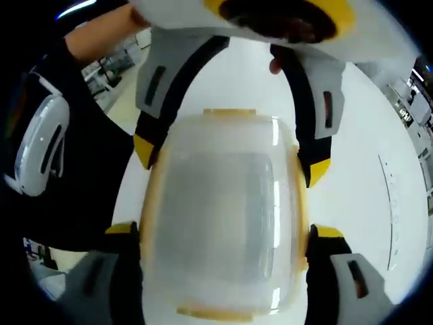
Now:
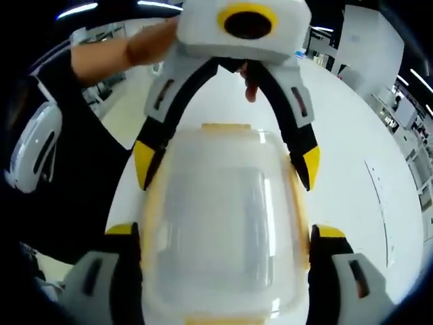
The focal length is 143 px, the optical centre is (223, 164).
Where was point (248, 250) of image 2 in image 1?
[249, 242]
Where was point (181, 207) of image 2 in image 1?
[182, 196]
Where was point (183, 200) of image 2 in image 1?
[184, 189]
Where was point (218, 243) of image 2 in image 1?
[218, 233]
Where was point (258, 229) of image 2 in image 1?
[260, 219]
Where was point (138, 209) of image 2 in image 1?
[141, 198]
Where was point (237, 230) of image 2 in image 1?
[238, 220]
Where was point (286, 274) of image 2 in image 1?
[286, 268]
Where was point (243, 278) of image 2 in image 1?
[242, 270]
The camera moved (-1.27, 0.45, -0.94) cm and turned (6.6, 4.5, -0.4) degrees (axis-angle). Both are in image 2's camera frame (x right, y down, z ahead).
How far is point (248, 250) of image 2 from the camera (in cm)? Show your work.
Match in image 1: (249, 242)
Lens distortion: too large to triangulate
Estimated depth ≈ 15.4 cm
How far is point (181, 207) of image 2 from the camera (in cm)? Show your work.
Match in image 1: (182, 196)
Lens distortion: small
With the camera's turn undone = (182, 196) rotated by (-6.6, -4.5, 0.4) degrees = (168, 215)
Disparity in x = 168 - 181 = -13 px
Pixels from centre = 168 - 223 = -55 px
Depth = (focal length · move right - pixels from centre · move ahead) / disparity = (143 · (-1.27) - (-55) · (-0.94)) / (-13) = (-181.61 - 51.7) / (-13) = -233.31 / (-13) = 17.9 cm
